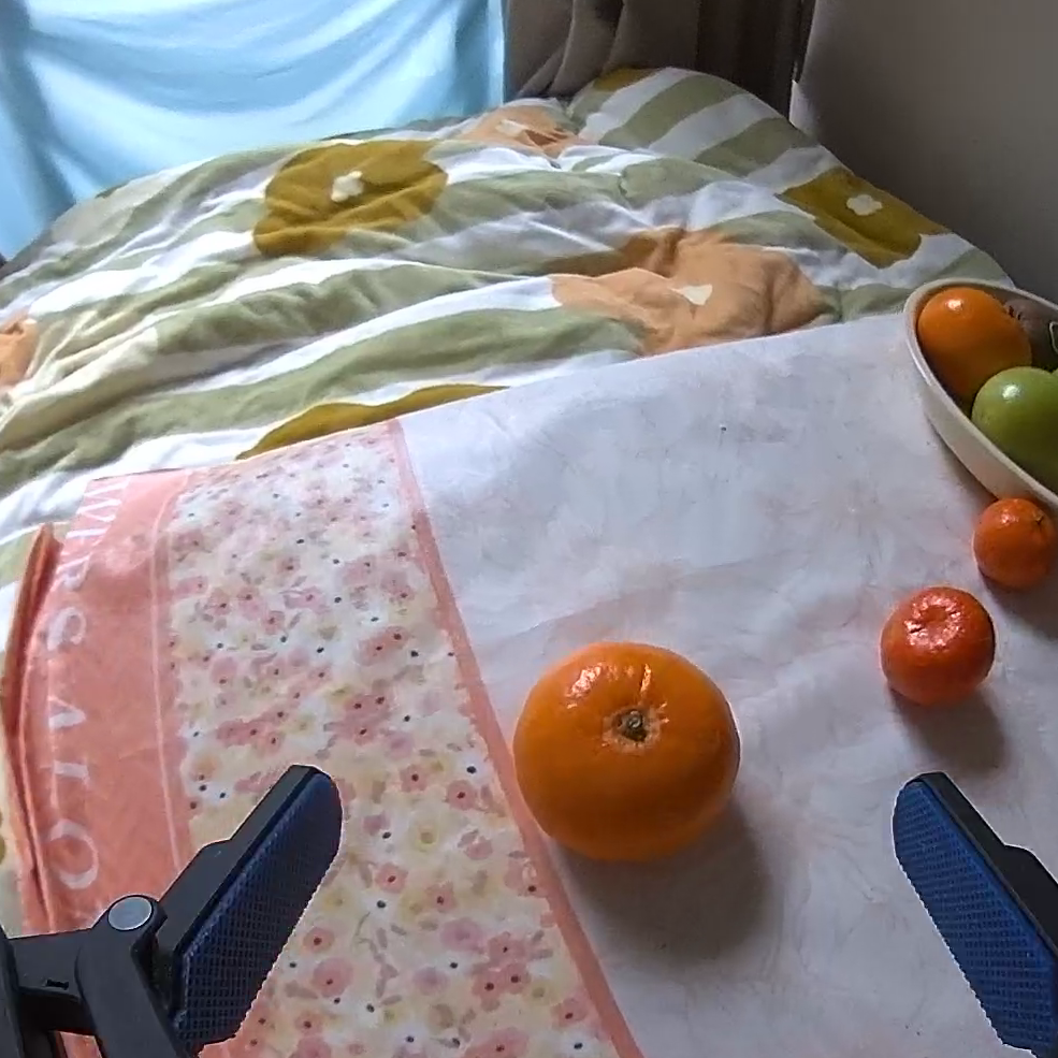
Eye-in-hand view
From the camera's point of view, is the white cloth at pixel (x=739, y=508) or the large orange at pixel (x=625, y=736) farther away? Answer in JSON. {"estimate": "white cloth"}
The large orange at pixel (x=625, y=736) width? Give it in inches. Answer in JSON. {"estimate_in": 2.2}
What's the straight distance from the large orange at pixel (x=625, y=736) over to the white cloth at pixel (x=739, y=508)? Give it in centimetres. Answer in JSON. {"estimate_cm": 12.5}
